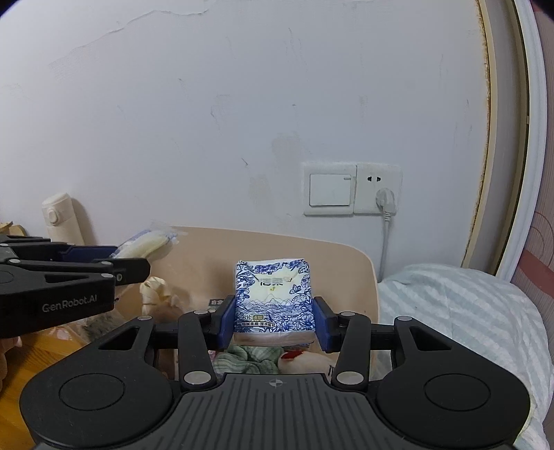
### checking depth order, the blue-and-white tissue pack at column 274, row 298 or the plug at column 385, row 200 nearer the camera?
The blue-and-white tissue pack

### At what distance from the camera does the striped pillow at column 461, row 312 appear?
10.2in

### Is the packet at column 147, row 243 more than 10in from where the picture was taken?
No

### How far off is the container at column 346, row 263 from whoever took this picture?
10.5in

